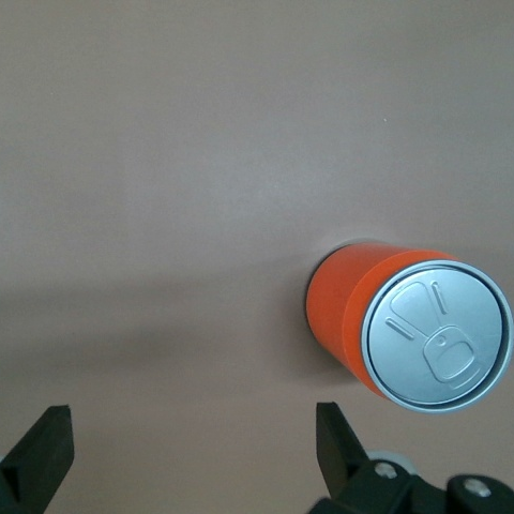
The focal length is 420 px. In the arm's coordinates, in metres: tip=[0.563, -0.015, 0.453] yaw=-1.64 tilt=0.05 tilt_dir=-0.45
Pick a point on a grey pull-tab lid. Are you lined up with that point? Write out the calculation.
Grey pull-tab lid: pixel (437, 326)
Going straight down, the gripper lands at: (206, 277)
Error right in the image ≈ 0.240 m
Error up in the image ≈ -0.031 m
Image right, in the arm's axes = (cos(yaw), sin(yaw)) = (cos(-1.64), sin(-1.64)) = (-0.069, -0.998)
Image up, in the arm's axes = (-sin(yaw), cos(yaw)) = (0.998, -0.069)
Move = error right × image right + error up × image up = 0.240 × (-0.069, -0.998) + (-0.031) × (0.998, -0.069) = (-0.047, -0.237) m
New position = tip + move = (0.563, -0.015) + (-0.047, -0.237) = (0.516, -0.252) m
Distance to move = √((-0.047)² + (-0.237)²) = 0.242 m
Lined up (within 0.02 m)? 0.242 ≥ 0.02, so no
